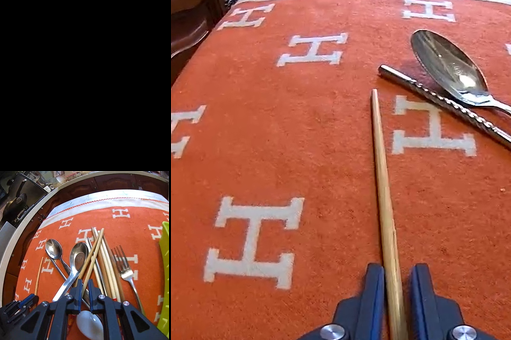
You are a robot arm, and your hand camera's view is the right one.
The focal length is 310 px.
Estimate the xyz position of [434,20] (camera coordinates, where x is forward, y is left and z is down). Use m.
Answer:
(0.236, -0.075, -0.131)

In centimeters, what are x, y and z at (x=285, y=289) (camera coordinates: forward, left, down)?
(12.5, 2.5, 5.1)

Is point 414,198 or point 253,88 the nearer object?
point 414,198

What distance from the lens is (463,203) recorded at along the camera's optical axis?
0.456ft

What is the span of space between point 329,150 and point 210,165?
7.1 centimetres

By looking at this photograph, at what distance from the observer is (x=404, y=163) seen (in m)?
0.155

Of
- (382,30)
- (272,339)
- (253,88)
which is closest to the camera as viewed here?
(272,339)

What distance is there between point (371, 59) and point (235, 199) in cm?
13.0

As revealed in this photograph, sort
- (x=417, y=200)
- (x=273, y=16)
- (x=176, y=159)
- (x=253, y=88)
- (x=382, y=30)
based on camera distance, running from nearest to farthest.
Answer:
(x=417, y=200), (x=176, y=159), (x=253, y=88), (x=382, y=30), (x=273, y=16)

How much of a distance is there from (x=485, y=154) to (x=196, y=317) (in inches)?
6.63

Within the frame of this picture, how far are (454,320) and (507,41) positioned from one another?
0.232 metres

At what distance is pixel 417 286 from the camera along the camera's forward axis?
10.1 cm

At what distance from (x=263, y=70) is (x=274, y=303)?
0.160 m

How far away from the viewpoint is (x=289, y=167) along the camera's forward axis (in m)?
0.161

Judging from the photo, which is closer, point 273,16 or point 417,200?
point 417,200

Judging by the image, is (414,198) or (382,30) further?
(382,30)

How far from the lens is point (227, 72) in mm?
218

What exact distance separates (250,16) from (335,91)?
15.8 centimetres

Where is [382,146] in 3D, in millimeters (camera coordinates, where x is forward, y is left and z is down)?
(161, -22, -12)

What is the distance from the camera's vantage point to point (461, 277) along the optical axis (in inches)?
4.71

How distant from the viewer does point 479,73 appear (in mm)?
176

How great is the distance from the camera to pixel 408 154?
15.8 centimetres

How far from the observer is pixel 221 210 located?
15.1cm
